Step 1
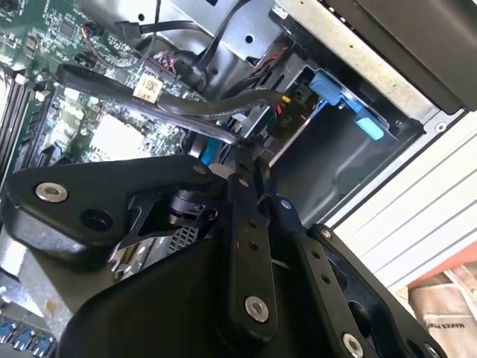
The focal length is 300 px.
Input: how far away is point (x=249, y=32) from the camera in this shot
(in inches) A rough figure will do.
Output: 7 inches.
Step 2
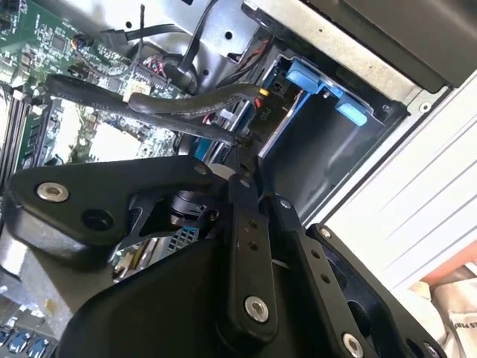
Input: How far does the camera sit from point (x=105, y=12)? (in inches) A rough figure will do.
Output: 11 inches.
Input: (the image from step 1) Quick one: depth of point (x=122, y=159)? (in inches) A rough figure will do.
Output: 13 inches.
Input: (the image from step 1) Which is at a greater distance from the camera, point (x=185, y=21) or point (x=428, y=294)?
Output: Point (x=428, y=294).
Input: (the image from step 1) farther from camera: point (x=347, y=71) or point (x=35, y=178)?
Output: Point (x=347, y=71).
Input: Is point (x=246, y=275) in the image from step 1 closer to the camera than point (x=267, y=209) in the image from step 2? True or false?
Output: True.
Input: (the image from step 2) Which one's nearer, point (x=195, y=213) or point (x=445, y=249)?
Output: Point (x=195, y=213).
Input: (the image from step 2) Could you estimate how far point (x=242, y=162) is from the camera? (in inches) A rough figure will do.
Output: 6 inches.
